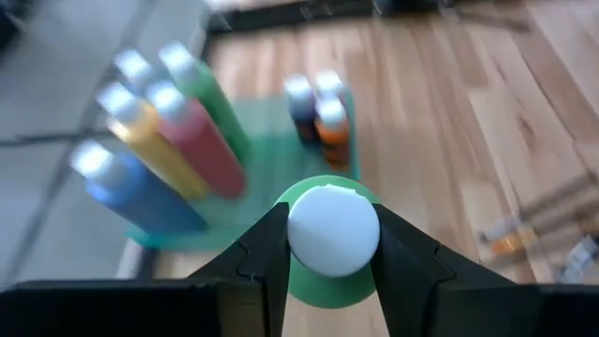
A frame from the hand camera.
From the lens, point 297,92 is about 0.339 meters away.
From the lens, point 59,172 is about 1.664 meters away.
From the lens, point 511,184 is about 0.346 meters away.
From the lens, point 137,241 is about 0.320 meters away.
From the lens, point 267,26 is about 0.578 meters away.
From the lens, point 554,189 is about 0.334 meters away.
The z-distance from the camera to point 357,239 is 0.089 meters.
